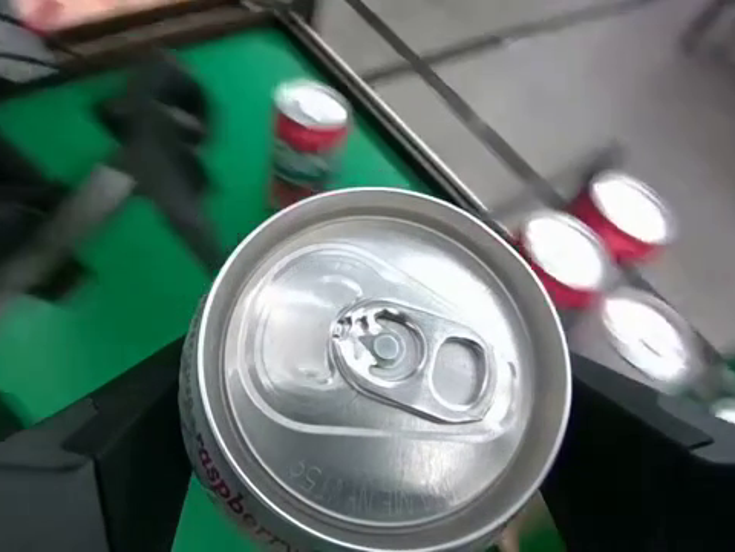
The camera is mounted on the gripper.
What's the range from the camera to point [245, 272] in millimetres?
76mm
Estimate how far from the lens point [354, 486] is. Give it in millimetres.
68mm
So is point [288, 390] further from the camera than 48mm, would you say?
yes
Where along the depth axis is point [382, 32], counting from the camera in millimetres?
2041mm
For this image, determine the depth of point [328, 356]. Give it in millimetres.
74mm
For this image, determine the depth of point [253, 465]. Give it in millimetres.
67mm
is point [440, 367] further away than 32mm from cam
yes
